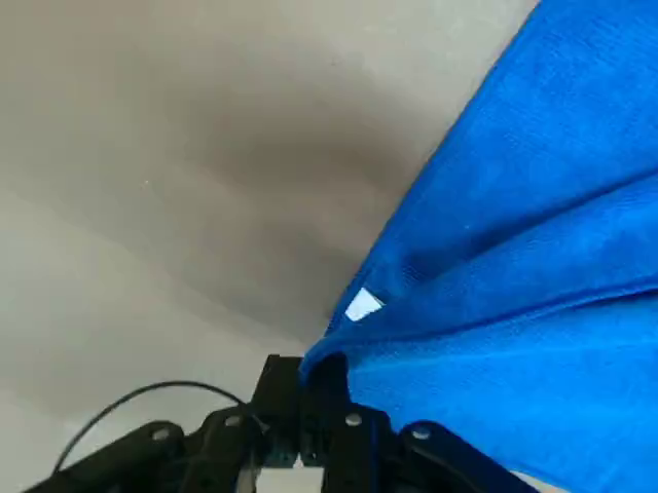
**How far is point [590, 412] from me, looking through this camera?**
22.7 centimeters or so.

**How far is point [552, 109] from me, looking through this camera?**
16.8 centimeters or so.

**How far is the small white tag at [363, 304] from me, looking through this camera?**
22.2 centimeters or so.

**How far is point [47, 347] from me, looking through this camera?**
27.3 centimeters or so.

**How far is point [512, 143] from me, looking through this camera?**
17.6 centimeters or so.

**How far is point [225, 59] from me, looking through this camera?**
18.0 centimeters or so.

